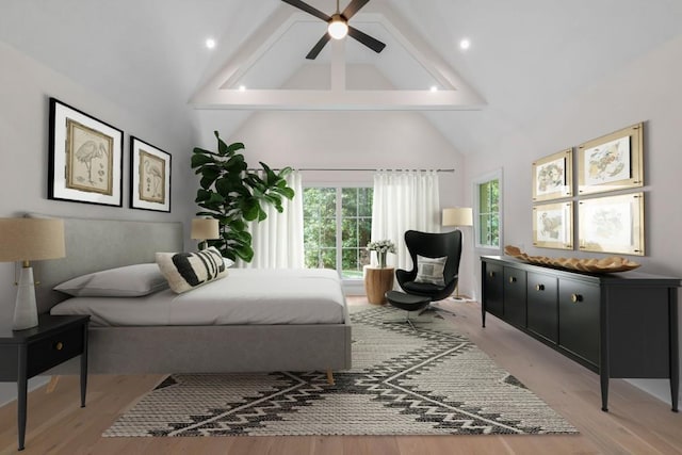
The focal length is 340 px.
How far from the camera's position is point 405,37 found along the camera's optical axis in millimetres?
4086

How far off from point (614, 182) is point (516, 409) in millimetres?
1875

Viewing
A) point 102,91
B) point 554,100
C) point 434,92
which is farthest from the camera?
point 434,92

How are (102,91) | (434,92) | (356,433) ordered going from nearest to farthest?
(356,433) < (102,91) < (434,92)

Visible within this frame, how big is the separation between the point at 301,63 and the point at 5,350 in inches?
195

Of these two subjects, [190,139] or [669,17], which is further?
[190,139]

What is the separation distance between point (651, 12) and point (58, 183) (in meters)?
4.11

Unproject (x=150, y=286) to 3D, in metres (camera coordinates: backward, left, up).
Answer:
(-2.36, 1.30, -0.40)

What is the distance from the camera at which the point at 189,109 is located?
4195 millimetres

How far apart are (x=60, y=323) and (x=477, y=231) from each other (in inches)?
201

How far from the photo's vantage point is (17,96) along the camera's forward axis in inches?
83.8

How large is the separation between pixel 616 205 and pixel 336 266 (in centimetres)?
387

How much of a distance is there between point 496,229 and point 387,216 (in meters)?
1.60

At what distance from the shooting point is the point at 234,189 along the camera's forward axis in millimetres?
4543

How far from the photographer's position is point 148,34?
2.95 m

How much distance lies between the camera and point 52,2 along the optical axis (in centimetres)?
210

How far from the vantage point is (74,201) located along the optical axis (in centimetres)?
257

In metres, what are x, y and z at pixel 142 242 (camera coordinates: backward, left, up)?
(-3.30, 1.90, -0.14)

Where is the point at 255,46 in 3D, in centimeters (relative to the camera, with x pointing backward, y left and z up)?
(-409, 102, 215)

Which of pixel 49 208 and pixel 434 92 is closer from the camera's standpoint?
pixel 49 208

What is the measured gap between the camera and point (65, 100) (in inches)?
98.1

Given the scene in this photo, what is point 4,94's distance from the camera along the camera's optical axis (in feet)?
6.73

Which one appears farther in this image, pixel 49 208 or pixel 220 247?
pixel 220 247
